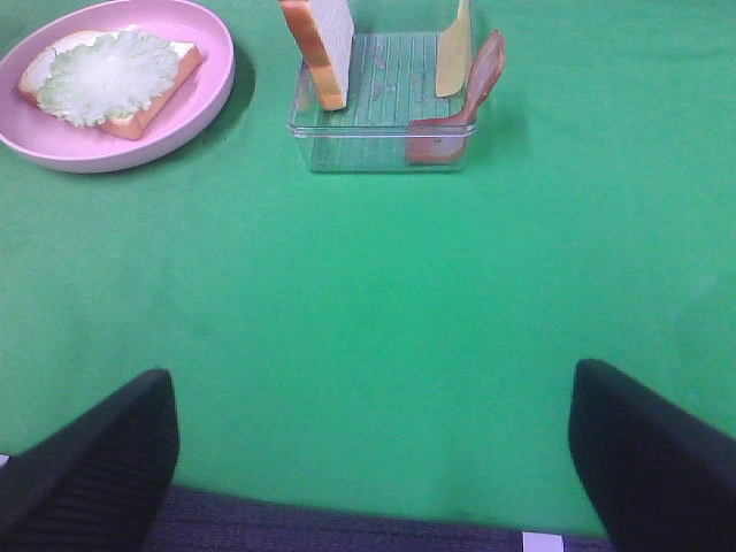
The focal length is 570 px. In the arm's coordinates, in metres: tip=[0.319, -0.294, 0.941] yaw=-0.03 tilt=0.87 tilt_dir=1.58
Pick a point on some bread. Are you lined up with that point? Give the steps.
Bread: at (320, 23)
Where the gripper would land if lowered straight down: (375, 506)
Offset right in the picture ≈ -0.037 m
Offset up in the picture ≈ 0.319 m
Picture right, in the arm's axes = (cos(yaw), sin(yaw)) = (cos(-0.03), sin(-0.03)) = (1.000, -0.030)
Picture up, in the arm's axes = (-sin(yaw), cos(yaw)) = (0.030, 1.000)
Move = offset right · picture right + offset up · picture up = -0.037 · (1.000, -0.030) + 0.319 · (0.030, 1.000) = (-0.027, 0.320) m
New position = tip + move = (0.319, -0.294) + (-0.027, 0.320) = (0.292, 0.026) m
Distance to move = √((-0.027)² + 0.320²) = 0.321 m
Lined up (within 0.02 m)? 0.321 ≥ 0.02, so no
